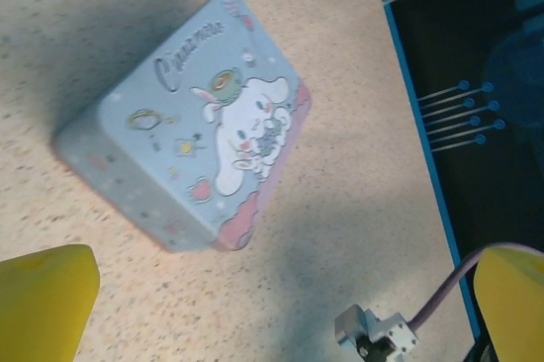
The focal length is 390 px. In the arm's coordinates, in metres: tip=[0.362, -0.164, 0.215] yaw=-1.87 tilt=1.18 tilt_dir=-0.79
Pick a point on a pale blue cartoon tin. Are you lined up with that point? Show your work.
Pale blue cartoon tin: at (184, 145)
Going straight down, the gripper lands at: (17, 294)
Offset right in the picture ≈ 0.046 m
Offset up in the picture ≈ 0.085 m
Picture right, in the arm's axes = (cos(yaw), sin(yaw)) = (cos(-1.87), sin(-1.87)) = (-0.295, -0.956)
Picture up, in the arm's axes = (-sin(yaw), cos(yaw)) = (0.956, -0.295)
Move = offset right · picture right + offset up · picture up = 0.046 · (-0.295, -0.956) + 0.085 · (0.956, -0.295) = (0.068, -0.069) m
Target = tip + move = (0.362, -0.164) + (0.068, -0.069) = (0.430, -0.233) m
Length of the move = √(0.068² + (-0.069)²) = 0.097 m
Lined up (within 0.02 m)? 0.097 ≥ 0.02, so no
